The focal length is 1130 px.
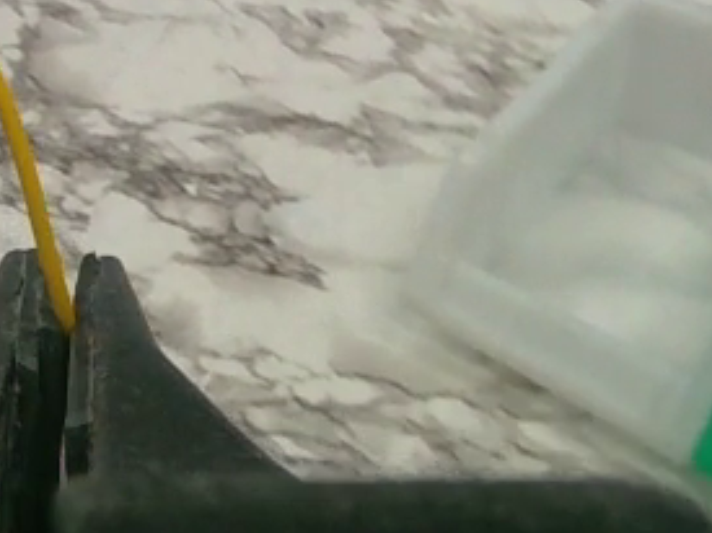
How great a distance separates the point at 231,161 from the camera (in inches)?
22.57

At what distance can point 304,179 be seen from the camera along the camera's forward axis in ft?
1.855

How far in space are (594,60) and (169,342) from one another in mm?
222

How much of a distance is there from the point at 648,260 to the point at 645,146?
2.78 inches

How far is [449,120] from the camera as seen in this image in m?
0.592

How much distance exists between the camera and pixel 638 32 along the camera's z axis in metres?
0.530

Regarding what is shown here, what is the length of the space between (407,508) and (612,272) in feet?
1.638

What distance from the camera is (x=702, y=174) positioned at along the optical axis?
559mm

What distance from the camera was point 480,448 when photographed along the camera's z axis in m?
0.469

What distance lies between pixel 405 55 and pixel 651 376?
0.831ft

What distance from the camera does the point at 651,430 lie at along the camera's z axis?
1.442 ft

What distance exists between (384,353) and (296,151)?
0.430 ft

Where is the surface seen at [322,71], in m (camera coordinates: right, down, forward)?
(-0.019, -0.107, 0.618)

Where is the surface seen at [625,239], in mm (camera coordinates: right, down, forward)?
(115, -14, 536)

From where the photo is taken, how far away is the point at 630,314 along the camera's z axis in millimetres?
510

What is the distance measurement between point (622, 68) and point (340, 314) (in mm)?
173

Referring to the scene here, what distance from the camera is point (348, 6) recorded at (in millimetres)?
655

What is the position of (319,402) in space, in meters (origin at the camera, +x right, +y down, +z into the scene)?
(-0.017, 0.055, 0.482)
